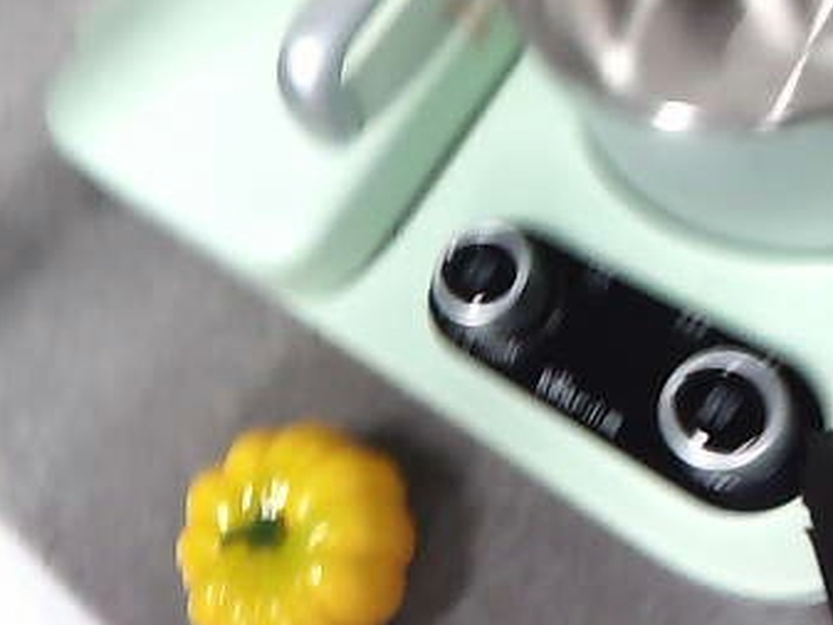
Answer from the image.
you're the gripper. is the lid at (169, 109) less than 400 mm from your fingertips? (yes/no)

yes

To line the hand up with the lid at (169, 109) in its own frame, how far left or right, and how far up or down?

85 mm to the left, 48 mm down

